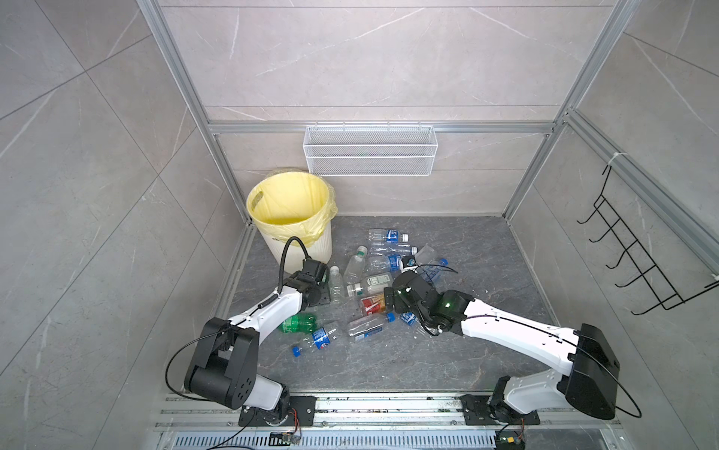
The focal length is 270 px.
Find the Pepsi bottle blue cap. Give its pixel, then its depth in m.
(321, 338), 0.827 m
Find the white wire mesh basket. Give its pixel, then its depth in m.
(324, 148), 0.985 m
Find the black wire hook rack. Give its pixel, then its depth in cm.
(648, 270), 64.0 cm
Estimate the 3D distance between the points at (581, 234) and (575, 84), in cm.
46.3
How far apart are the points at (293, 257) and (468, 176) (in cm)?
75.9
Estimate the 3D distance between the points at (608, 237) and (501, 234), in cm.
41.8
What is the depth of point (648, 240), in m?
0.664
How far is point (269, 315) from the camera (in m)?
0.526
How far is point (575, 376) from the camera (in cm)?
40.8
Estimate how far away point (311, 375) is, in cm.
81.3
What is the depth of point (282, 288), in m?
0.625
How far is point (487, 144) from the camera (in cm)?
100.6
